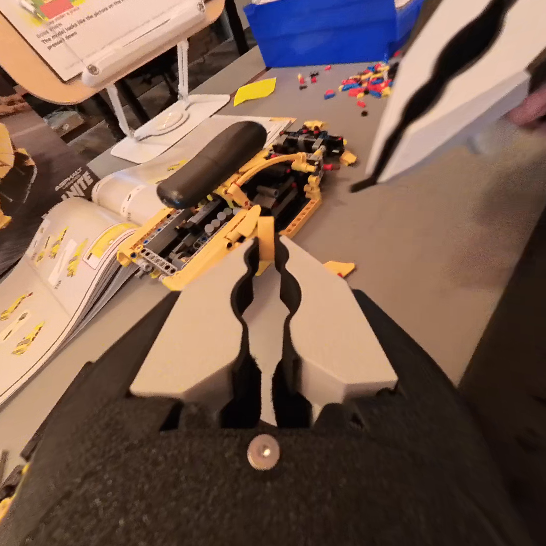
the spot at pixel (250, 384) or the spot at pixel (2, 127) farther away: The spot at pixel (2, 127).
the spot at pixel (424, 391) to the spot at pixel (286, 122) straight line: 15.7 in.
distance from the spot at pixel (276, 357) to the spot at pixel (135, 90): 120.5 in.
depth of the spot at pixel (424, 391): 2.6 in.
excess range of the spot at pixel (135, 90) relative to the spot at pixel (286, 122): 79.0 in.
